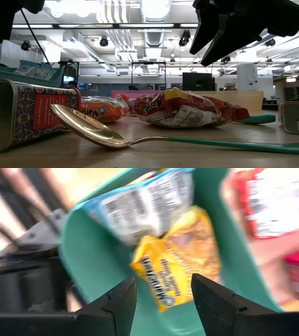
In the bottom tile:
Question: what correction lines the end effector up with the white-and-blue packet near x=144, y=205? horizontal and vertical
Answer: 0.6 in left, 1.9 in up

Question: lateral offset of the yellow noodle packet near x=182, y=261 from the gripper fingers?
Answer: 1.4 in right

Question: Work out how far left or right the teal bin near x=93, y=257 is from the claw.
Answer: 3.3 in left

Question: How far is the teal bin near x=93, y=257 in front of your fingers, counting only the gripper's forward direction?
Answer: 3.3 in

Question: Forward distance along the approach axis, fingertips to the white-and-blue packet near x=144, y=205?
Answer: 2.4 in

